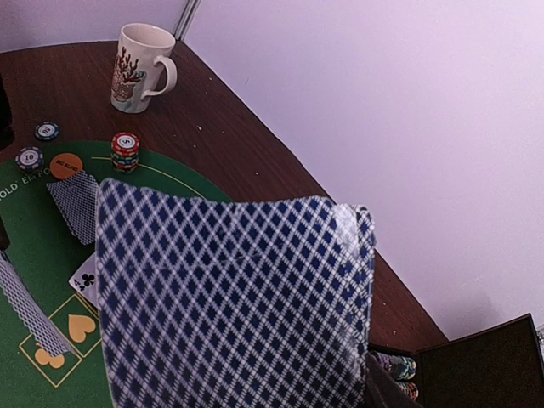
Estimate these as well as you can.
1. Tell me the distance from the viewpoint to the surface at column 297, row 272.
69mm.
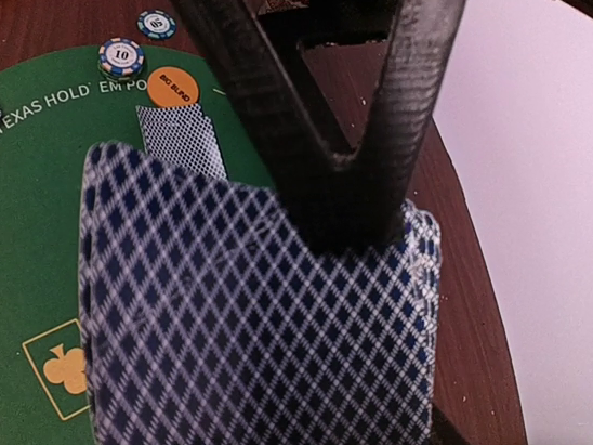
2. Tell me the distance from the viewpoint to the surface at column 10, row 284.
187mm.
